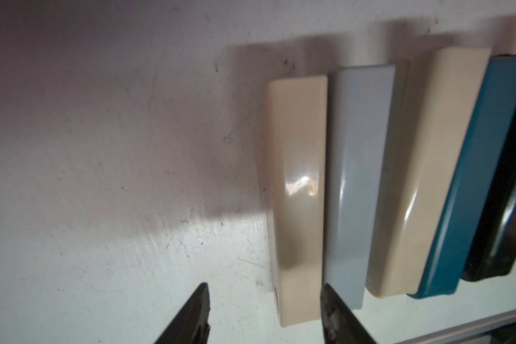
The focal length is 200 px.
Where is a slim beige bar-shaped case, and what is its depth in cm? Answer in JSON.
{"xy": [295, 98], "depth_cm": 8.4}
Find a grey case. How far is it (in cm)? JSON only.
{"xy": [360, 86], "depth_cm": 8.8}
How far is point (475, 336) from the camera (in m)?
0.202
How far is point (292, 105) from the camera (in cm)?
8.5
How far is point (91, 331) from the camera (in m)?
0.144
